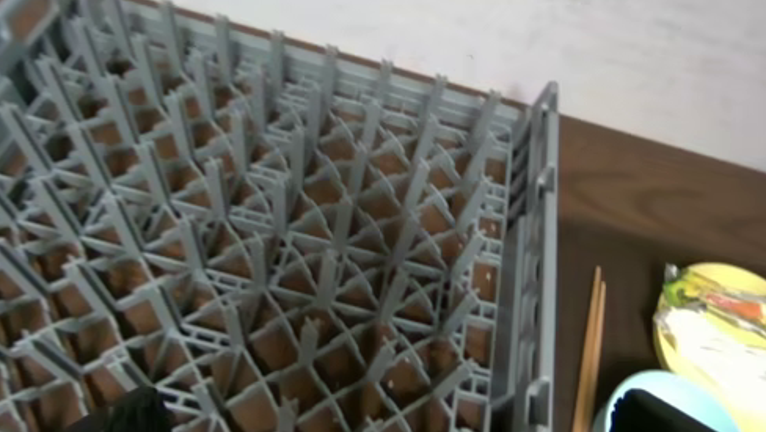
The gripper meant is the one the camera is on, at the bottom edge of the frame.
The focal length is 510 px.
Operator: Fingertips: closer than 900 millimetres to the light blue bowl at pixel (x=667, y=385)? (yes/no)
Robot: Yes.
